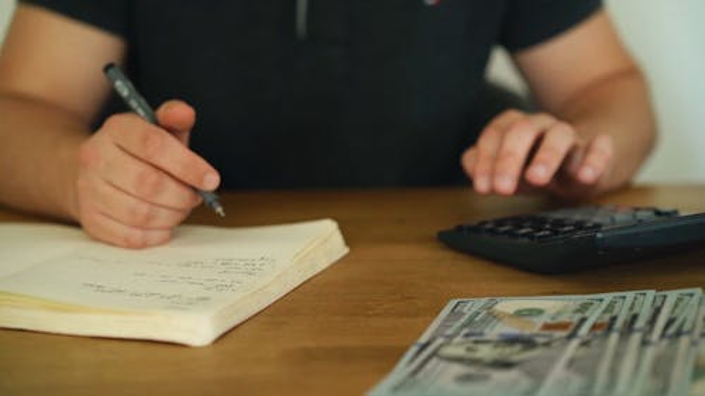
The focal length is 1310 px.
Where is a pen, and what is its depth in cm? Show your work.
Position in the image: (150, 117)
Opposite edges: (107, 64), (224, 216)
Apparent span = √((224 − 107)² + (216 − 64)²) = 192 px
Actual span ≈ 12.5 cm
Distance = focal length × actual span / apparent span = 1310 × 12.5 / 192 = 85.3 cm
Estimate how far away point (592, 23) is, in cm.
116.8
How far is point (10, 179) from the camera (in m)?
0.967
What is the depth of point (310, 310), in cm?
71.4
